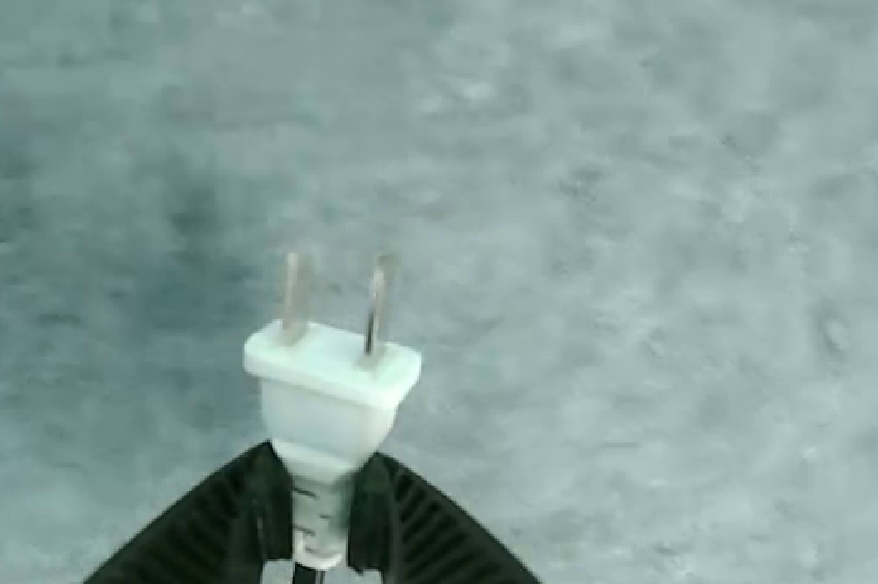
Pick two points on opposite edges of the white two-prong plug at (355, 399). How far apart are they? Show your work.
True size ≈ 2.4 cm
Endpoints: (265, 423), (415, 384)
Apparent size = √((415 − 265)² + (423 − 384)²) = 155 px
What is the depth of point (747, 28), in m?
0.138
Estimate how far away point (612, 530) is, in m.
0.160
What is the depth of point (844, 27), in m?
0.140
